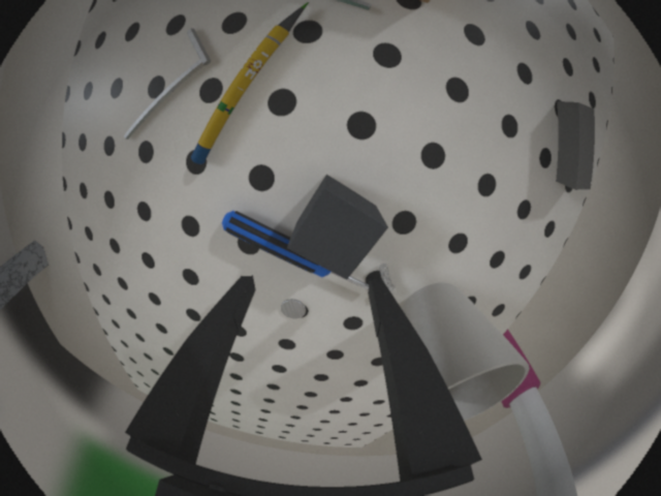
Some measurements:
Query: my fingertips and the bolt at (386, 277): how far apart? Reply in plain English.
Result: The gap from the gripper tips to the bolt at (386, 277) is around 0.055 m.
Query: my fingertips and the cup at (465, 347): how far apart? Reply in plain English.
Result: The gap from the gripper tips to the cup at (465, 347) is around 0.094 m.
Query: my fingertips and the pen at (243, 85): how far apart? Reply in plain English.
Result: The gap from the gripper tips to the pen at (243, 85) is around 0.119 m.
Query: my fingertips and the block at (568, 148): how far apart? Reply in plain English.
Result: The gap from the gripper tips to the block at (568, 148) is around 0.217 m.
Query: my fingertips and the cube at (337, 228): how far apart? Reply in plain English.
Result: The gap from the gripper tips to the cube at (337, 228) is around 0.041 m.
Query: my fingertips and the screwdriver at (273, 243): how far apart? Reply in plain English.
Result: The gap from the gripper tips to the screwdriver at (273, 243) is around 0.033 m.
